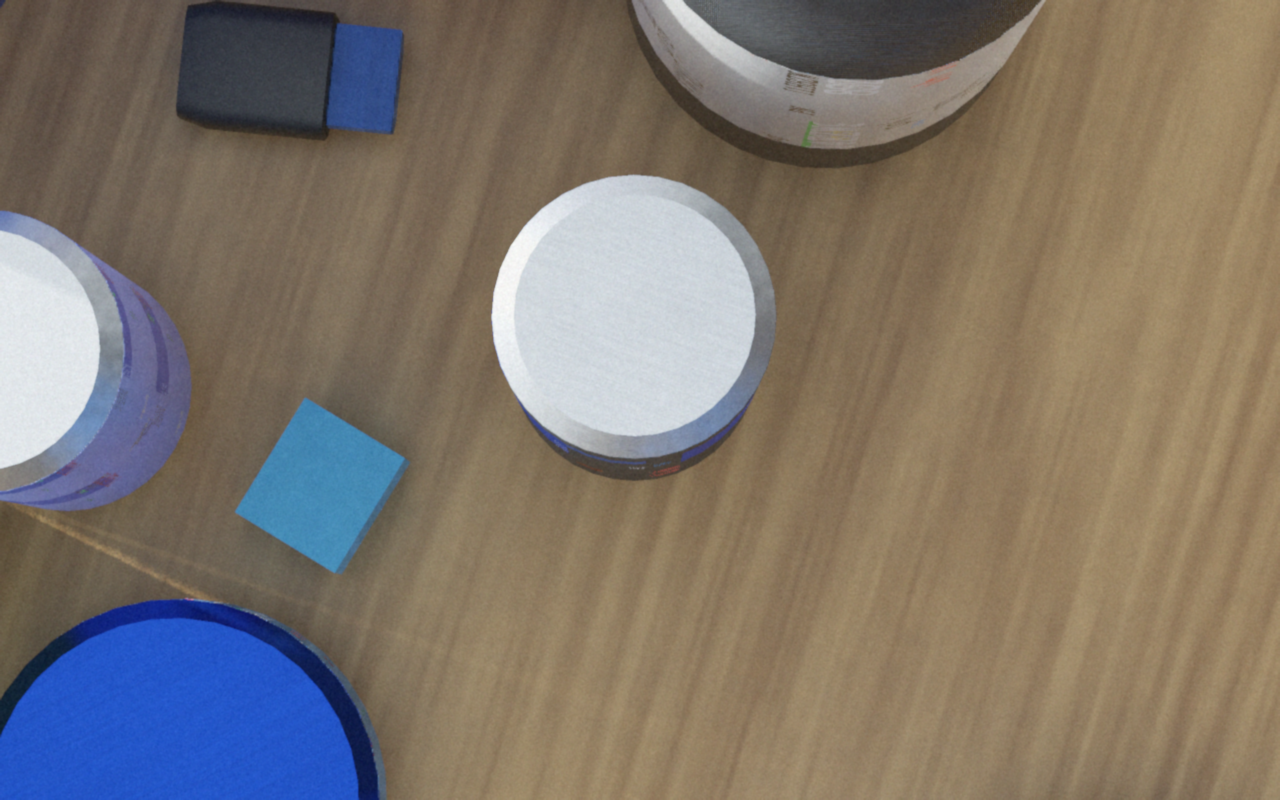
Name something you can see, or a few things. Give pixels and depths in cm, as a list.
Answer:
- plug (286, 72): 94.4 cm

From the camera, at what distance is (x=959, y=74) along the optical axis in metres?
0.834

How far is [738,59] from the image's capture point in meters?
0.821

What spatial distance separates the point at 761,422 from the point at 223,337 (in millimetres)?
118

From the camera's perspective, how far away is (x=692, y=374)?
2.699 ft

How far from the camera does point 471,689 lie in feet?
3.128

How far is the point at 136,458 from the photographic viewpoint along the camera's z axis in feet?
2.962

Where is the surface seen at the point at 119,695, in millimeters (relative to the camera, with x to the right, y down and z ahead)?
(-108, 61, 918)

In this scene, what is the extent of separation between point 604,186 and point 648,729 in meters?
0.168

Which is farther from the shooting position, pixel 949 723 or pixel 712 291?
pixel 949 723

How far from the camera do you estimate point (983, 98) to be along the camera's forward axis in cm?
96.0

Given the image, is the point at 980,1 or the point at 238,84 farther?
the point at 238,84

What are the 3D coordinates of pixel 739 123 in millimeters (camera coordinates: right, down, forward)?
(21, -57, 913)

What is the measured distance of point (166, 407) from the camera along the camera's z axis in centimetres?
90.9

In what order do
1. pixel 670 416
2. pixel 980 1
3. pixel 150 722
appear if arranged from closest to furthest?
pixel 980 1 → pixel 670 416 → pixel 150 722

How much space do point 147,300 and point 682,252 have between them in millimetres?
142

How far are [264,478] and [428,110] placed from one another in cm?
9.0

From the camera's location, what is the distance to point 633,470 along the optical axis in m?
0.888
